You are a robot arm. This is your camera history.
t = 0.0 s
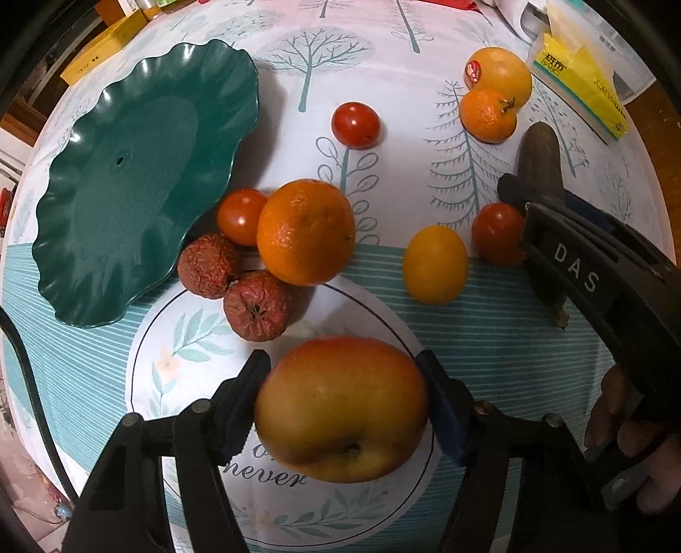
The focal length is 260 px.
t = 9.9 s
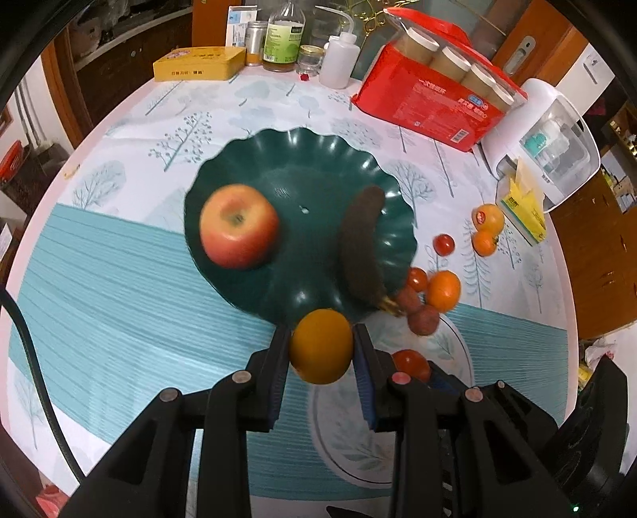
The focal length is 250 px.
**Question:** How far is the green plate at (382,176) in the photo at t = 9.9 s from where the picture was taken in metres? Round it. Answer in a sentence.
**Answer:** The estimated depth of the green plate at (382,176) in the photo at t = 9.9 s from the camera is 0.28 m.

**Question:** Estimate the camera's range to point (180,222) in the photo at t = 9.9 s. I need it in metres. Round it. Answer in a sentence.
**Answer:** As far as I can tell, point (180,222) in the photo at t = 9.9 s is 0.22 m from the camera.

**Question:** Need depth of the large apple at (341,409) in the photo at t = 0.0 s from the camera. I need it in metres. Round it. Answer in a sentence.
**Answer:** The distance between the lens and the large apple at (341,409) in the photo at t = 0.0 s is 0.07 m.

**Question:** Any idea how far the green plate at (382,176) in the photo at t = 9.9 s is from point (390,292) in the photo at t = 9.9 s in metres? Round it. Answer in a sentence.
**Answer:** From the green plate at (382,176) in the photo at t = 9.9 s to point (390,292) in the photo at t = 9.9 s it is 0.15 m.

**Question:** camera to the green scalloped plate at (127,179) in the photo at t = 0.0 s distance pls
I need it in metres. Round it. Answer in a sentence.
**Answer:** From where the picture was taken, the green scalloped plate at (127,179) in the photo at t = 0.0 s is about 0.13 m away.

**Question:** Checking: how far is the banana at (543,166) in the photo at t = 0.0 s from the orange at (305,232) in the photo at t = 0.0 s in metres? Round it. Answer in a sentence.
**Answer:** The straight-line distance between the banana at (543,166) in the photo at t = 0.0 s and the orange at (305,232) in the photo at t = 0.0 s is 0.14 m.

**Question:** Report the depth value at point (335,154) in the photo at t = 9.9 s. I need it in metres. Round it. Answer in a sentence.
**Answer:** Point (335,154) in the photo at t = 9.9 s appears at a camera distance of 0.28 m.

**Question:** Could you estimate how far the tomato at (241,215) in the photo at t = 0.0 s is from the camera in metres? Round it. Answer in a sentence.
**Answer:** The depth of the tomato at (241,215) in the photo at t = 0.0 s is 0.11 m.

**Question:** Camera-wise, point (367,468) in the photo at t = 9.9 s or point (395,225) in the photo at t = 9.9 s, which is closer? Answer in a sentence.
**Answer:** Between point (367,468) in the photo at t = 9.9 s and point (395,225) in the photo at t = 9.9 s, the one closer to the camera is point (367,468) in the photo at t = 9.9 s.

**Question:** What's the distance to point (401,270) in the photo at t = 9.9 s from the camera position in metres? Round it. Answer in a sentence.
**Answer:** From the lens, point (401,270) in the photo at t = 9.9 s is about 0.24 m away.

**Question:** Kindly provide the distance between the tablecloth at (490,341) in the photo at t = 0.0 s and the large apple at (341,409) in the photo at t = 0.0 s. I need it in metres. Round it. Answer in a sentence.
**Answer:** The distance separating the tablecloth at (490,341) in the photo at t = 0.0 s and the large apple at (341,409) in the photo at t = 0.0 s is roughly 0.10 m.

